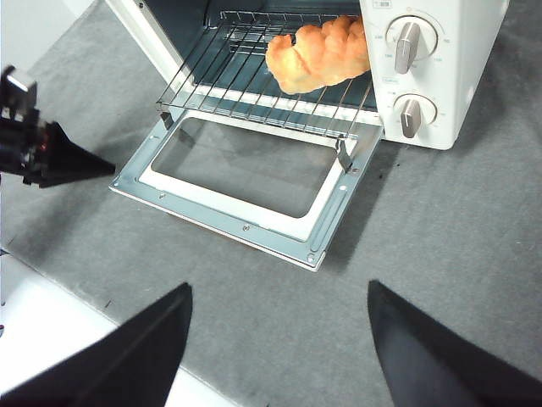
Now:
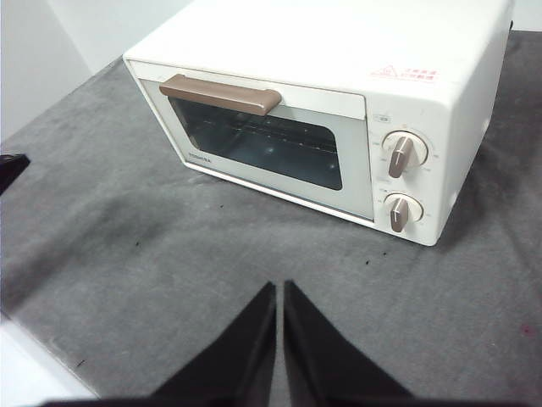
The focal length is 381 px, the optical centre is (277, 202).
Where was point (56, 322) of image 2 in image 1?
[79, 269]
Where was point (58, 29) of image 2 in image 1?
out of view
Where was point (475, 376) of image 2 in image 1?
[499, 275]
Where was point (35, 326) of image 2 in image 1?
[60, 274]
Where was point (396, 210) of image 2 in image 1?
[407, 113]
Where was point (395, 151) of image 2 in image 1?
[400, 40]
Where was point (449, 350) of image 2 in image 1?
[471, 253]
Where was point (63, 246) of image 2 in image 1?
[75, 196]
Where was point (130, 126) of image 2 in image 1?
[121, 67]
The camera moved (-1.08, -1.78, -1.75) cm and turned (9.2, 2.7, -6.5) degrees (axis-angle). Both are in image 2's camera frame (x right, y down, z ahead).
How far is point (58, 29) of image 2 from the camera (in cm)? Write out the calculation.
Same point in image 1: out of view, so can't triangulate
Estimated depth ≈ 117.6 cm
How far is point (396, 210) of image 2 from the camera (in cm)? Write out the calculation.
Same point in image 1: (407, 113)
Lens distortion: small
With the camera's turn undone = (407, 113) rotated by (-9.2, -2.7, 6.5) degrees = (390, 190)
Disparity in y = 190 − 210 = -20 px
Pixels from centre = 190 − 202 = -12 px
Depth = (focal length × move down − pixels from centre × move ahead) ÷ disparity = (381 × (-1.78) − (-12) × (-1.75)) ÷ (-20) = (-678.18 − 21) ÷ (-20) = -699.18 ÷ (-20) = 35.0 cm
